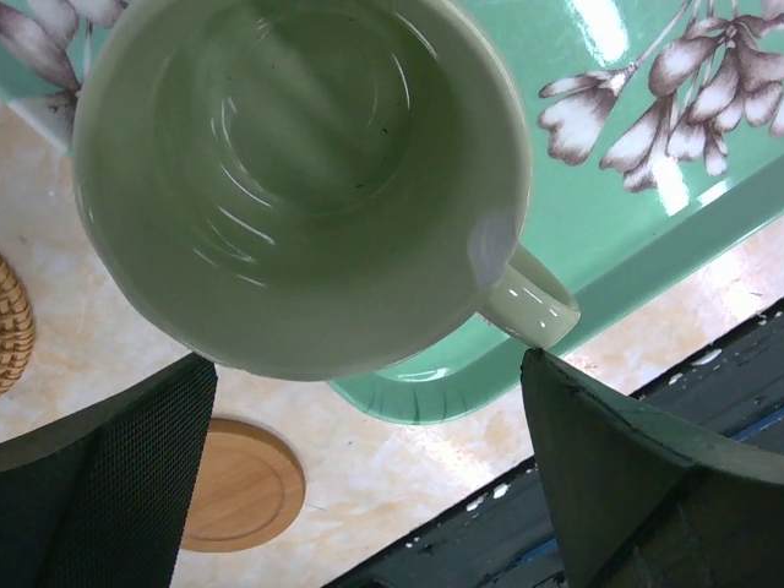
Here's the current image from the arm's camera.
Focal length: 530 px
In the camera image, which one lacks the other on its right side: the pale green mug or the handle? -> The handle
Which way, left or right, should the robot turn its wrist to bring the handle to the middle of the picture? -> Right
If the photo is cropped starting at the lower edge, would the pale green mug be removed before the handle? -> No
